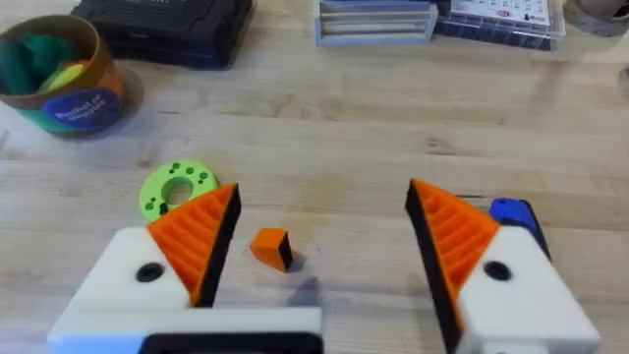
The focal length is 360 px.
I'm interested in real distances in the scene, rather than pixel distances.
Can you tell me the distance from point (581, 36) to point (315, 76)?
1.411ft

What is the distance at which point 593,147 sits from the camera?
1.558 feet

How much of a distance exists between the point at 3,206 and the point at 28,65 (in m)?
0.17

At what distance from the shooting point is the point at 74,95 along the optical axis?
0.41 meters

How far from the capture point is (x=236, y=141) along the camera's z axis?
481 mm

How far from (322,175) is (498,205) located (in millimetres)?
207

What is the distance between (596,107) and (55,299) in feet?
2.36

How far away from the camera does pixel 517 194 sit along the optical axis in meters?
0.44

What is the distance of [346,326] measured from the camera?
1.216 feet

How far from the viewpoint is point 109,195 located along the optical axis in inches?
17.46

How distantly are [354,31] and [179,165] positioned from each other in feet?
1.07

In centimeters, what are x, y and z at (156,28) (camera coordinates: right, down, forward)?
(-22.5, -19.9, 49.8)

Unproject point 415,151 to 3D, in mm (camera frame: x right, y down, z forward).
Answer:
(126, -26, 472)

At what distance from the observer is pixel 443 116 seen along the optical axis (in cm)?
50.0

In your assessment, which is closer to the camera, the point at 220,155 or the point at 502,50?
the point at 220,155

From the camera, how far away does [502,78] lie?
20.98 inches

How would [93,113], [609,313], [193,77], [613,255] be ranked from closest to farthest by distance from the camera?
[609,313] → [613,255] → [93,113] → [193,77]

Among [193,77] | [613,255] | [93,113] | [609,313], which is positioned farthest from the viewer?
[193,77]

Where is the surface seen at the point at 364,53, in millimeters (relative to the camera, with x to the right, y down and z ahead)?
(70, -183, 557)

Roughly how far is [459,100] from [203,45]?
0.37 meters

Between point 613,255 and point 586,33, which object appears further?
point 586,33

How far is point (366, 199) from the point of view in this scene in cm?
44.0
